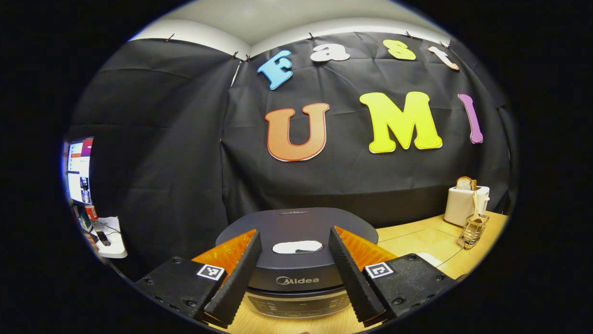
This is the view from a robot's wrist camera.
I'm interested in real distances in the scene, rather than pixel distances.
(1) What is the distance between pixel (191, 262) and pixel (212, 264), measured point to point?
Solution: about 1.6 cm
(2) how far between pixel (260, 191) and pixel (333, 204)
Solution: about 33.2 cm
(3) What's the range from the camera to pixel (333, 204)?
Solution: about 56.4 cm
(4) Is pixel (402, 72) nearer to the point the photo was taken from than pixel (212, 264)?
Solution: no
